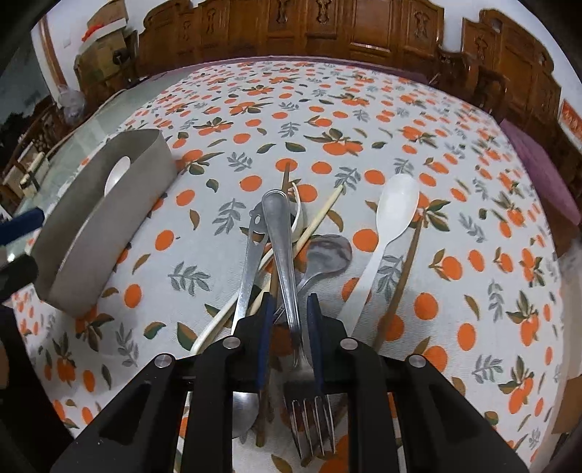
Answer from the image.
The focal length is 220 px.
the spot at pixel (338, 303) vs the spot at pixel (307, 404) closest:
The spot at pixel (307, 404)
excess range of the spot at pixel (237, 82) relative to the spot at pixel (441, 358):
25 cm
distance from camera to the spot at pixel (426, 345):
12 cm
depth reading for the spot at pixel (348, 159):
21 cm
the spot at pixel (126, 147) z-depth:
22 cm
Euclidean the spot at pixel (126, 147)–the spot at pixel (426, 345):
38 cm
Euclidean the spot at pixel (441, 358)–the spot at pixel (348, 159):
20 cm
